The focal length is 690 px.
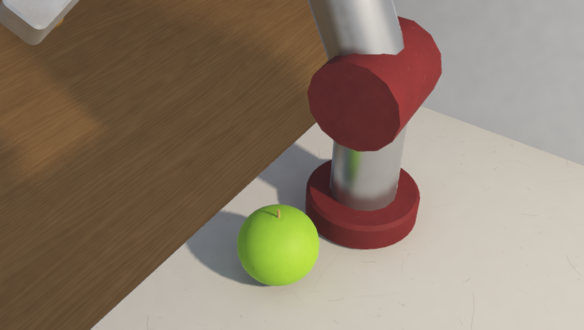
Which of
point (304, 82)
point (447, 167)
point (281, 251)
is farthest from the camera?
point (304, 82)

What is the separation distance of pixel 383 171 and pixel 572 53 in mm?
275

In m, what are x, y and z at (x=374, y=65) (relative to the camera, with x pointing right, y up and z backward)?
(0.073, 0.087, -0.605)

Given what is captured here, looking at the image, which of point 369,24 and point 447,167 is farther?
point 447,167

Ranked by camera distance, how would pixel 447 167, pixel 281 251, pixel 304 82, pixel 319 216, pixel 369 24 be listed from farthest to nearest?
pixel 304 82 > pixel 447 167 > pixel 319 216 > pixel 281 251 > pixel 369 24

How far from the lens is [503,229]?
76.0cm

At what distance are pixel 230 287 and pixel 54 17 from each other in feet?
1.147

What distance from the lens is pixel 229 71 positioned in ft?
7.204

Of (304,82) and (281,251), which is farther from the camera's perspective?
(304,82)

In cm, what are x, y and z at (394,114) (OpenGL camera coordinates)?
(9.1, 4.5, -61.1)

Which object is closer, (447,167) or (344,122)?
(344,122)

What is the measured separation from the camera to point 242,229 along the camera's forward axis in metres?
0.670

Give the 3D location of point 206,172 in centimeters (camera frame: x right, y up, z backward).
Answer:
(-22.6, -2.1, -181.6)

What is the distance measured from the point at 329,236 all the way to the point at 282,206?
8.3cm

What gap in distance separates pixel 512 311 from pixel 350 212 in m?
0.187

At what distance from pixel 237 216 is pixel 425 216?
211mm

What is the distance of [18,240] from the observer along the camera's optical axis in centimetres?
161.2

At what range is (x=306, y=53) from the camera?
2.295 metres

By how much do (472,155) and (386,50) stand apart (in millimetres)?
293

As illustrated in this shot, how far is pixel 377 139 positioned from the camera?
0.637 meters

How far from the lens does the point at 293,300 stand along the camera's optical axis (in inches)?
26.70

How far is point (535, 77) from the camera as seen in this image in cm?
82.2

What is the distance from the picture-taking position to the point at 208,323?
2.146 feet
